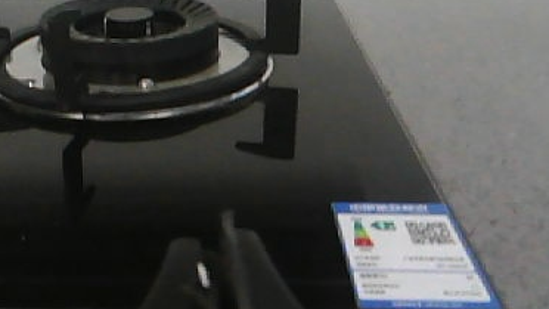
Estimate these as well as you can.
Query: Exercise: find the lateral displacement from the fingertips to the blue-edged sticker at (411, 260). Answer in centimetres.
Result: Right: 7.1cm
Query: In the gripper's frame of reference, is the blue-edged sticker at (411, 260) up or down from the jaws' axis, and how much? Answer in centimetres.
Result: Down: 7.8cm
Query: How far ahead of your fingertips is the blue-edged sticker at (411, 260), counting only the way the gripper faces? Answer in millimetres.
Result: Roughly 127mm
